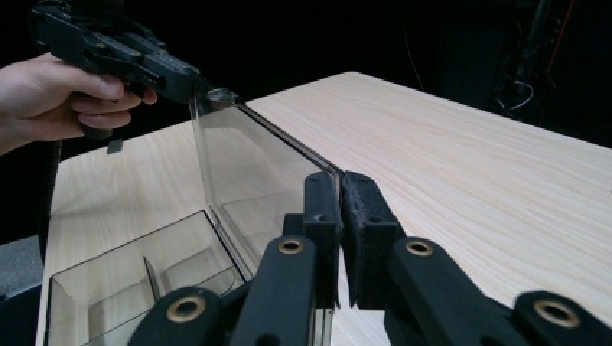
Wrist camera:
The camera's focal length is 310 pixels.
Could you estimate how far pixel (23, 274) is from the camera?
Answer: 1.063 meters
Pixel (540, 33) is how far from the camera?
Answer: 1.297 meters
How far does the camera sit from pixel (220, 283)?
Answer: 0.268 meters
